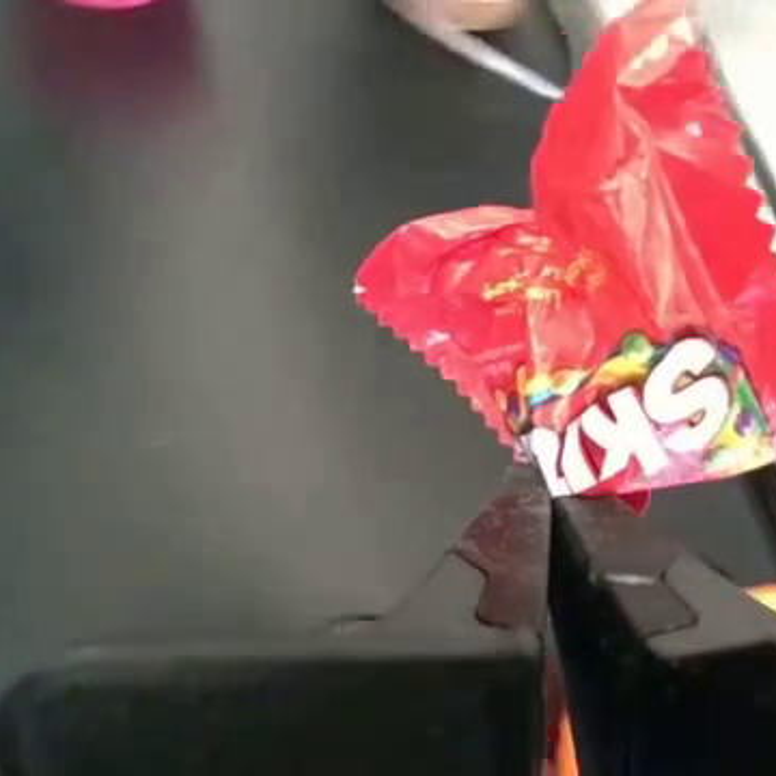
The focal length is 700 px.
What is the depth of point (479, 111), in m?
0.539
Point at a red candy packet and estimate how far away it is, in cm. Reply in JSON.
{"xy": [600, 309], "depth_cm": 10.2}
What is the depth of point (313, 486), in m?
0.398
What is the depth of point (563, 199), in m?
0.106
